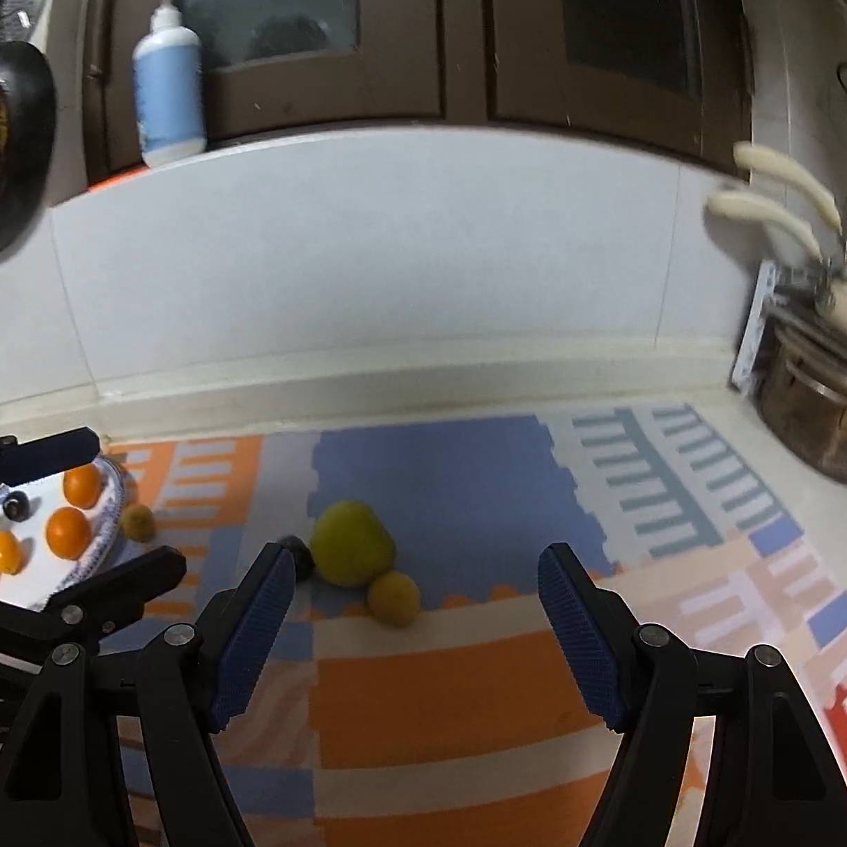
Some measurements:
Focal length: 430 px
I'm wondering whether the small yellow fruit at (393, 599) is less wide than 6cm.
yes
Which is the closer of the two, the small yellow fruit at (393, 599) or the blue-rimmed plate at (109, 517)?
the small yellow fruit
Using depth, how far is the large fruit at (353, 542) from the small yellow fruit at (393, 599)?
3.6cm
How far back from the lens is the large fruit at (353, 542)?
21.6cm
